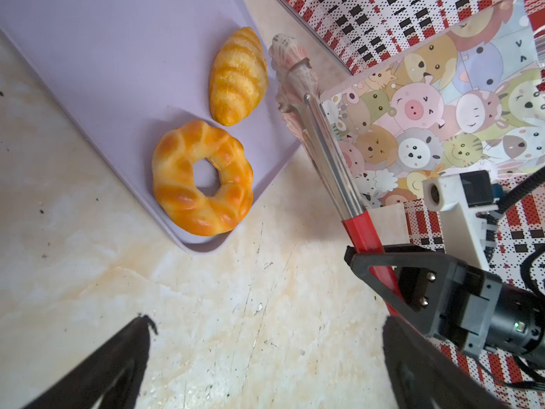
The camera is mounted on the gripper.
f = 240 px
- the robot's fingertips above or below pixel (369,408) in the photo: above
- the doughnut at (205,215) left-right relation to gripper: left
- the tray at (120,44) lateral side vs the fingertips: left
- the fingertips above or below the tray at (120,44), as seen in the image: below
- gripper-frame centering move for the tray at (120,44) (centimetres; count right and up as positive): [-13, 10]
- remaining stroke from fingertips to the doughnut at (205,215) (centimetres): 12
